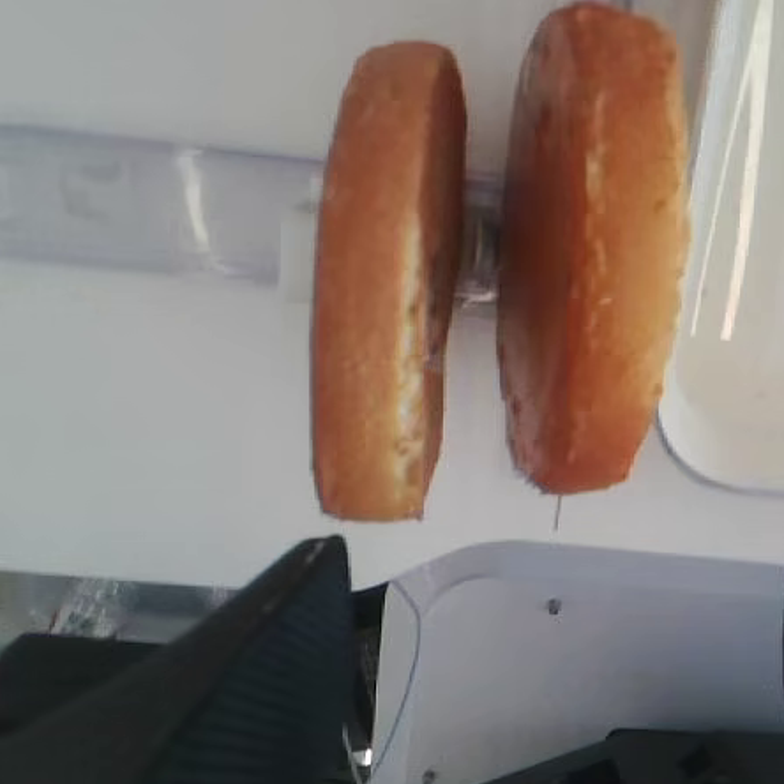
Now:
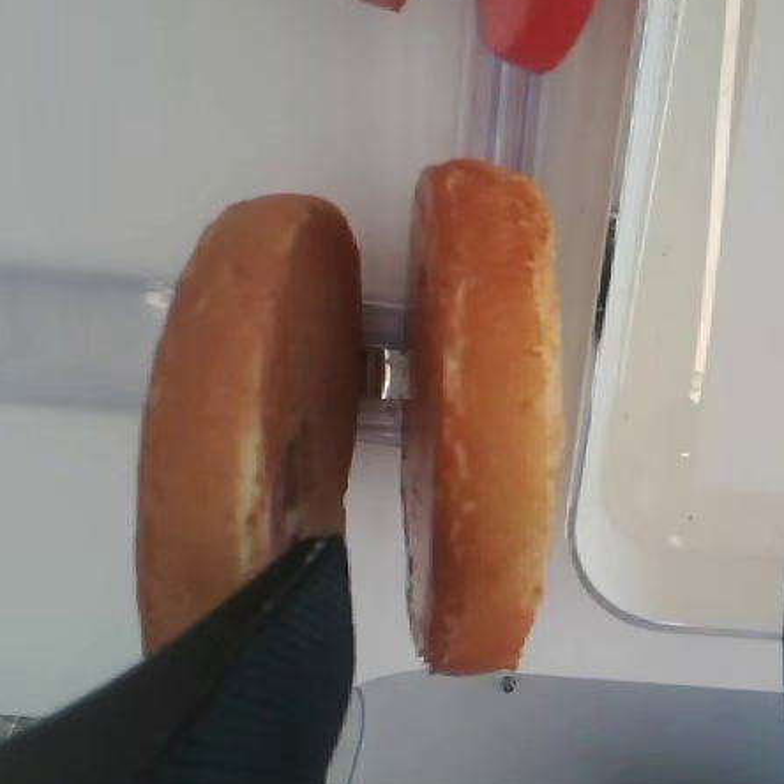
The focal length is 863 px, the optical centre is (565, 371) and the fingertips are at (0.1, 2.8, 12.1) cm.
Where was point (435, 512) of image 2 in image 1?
[565, 317]
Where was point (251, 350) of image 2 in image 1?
[412, 157]
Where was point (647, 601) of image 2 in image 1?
[719, 464]
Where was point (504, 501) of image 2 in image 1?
[637, 298]
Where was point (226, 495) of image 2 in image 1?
[393, 283]
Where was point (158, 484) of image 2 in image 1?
[336, 274]
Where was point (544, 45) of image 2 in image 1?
out of view
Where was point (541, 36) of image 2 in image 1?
out of view
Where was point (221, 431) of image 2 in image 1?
[389, 225]
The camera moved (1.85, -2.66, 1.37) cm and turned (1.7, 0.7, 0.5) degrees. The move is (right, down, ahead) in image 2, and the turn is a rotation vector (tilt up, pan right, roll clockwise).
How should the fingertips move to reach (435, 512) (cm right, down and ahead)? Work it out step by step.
Same point in image 1: (565, 317)
Lens distortion: small
Corrected for the turn = (565, 317) rotated by (-1.7, -0.7, -0.5) degrees = (554, 343)
Disparity in y = 343 - 512 = -169 px
Pixels from centre = 343 - 371 = -28 px
Depth = (focal length * move down - pixels from centre * move ahead) / disparity = (863 * (-2.66) - (-28) * 1.37) / (-169) = (-2295.58 - (-38.36)) / (-169) = -2257.22 / (-169) = 13.4 cm
Right of the camera = (x - centre x) * depth / focal length = (435 - 565) * 13.4 / 863 = -2.0 cm
Down from the camera = (y - centre y) * depth / focal length = (512 - 371) * 13.4 / 863 = 2.2 cm
From the fingertips = (right, down, depth) - fingertips = (-2.0, 2.2, 13.4) - (0.1, 2.8, 12.1) = (-2.1, -0.6, 1.3) cm
If I closed now, would that point be between the fingertips? maybe
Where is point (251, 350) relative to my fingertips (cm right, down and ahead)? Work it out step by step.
Same point in image 1: (412, 157)
Lens distortion: small
Corrected for the turn = (412, 157) rotated by (-1.7, -0.7, -0.5) degrees = (400, 185)
Disparity in y = 185 - 350 = -165 px
Pixels from centre = 185 - 371 = -186 px
Depth = (focal length * move down - pixels from centre * move ahead) / disparity = (863 * (-2.66) - (-186) * 1.37) / (-165) = (-2295.58 - (-254.82)) / (-165) = -2040.76 / (-165) = 12.4 cm
Right of the camera = (x - centre x) * depth / focal length = (251 - 565) * 12.4 / 863 = -4.5 cm
Down from the camera = (y - centre y) * depth / focal length = (350 - 371) * 12.4 / 863 = -0.3 cm
From the fingertips = (right, down, depth) - fingertips = (-4.5, -0.3, 12.4) - (0.1, 2.8, 12.1) = (-4.6, -3.1, 0.3) cm
If I closed now, would that point be between the fingertips? no
